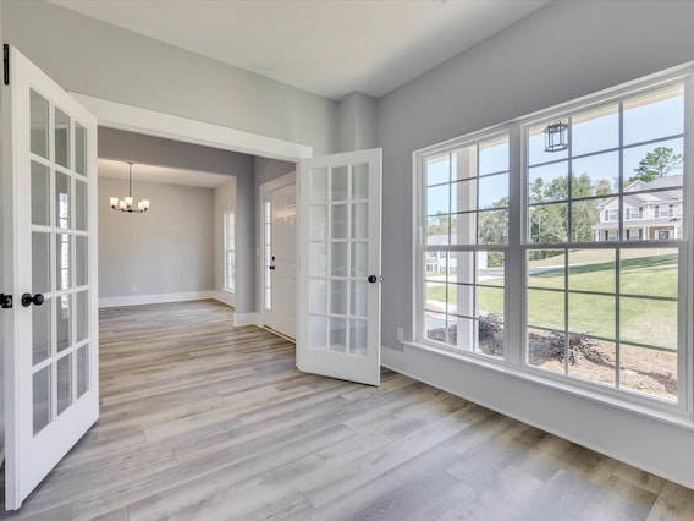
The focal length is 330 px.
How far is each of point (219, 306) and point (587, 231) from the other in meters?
6.55

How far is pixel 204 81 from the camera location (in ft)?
9.16

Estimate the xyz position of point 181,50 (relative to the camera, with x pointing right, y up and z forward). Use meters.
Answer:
(-1.34, 1.70, 2.67)

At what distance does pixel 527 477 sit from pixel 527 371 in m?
0.80

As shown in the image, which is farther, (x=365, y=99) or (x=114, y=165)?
(x=114, y=165)

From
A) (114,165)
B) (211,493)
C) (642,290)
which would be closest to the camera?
(211,493)

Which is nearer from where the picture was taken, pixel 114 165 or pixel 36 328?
pixel 36 328

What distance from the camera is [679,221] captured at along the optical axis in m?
1.80

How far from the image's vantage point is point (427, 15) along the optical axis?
7.53 ft

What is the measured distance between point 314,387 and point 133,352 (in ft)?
7.74

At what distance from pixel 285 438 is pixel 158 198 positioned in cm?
691

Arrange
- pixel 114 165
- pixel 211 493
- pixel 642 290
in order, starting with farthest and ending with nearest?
pixel 114 165, pixel 642 290, pixel 211 493

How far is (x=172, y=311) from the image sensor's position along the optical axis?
636 cm

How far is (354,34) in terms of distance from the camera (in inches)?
98.5

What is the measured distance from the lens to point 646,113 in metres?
1.92

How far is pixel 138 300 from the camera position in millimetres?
7121

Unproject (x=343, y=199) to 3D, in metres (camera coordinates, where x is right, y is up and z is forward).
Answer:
(-0.03, 0.57, 3.13)

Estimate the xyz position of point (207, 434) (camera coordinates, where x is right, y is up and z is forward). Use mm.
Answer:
(-913, -1136, 2153)

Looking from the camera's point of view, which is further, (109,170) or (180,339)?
(109,170)

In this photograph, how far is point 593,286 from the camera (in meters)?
2.12

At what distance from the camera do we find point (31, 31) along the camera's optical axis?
82.7 inches

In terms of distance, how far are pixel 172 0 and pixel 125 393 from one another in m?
2.95

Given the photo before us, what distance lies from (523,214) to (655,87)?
0.95 m
